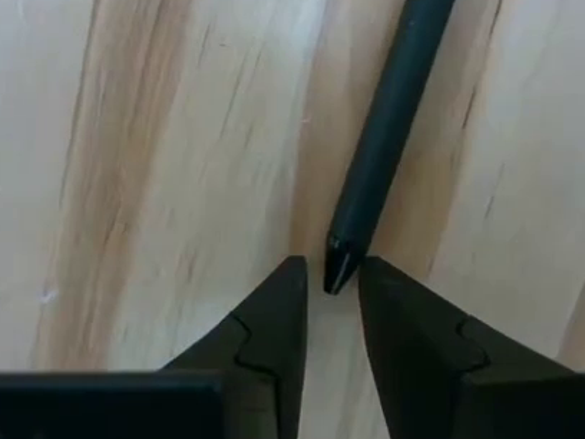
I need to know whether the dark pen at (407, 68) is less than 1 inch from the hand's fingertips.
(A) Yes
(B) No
(B) No
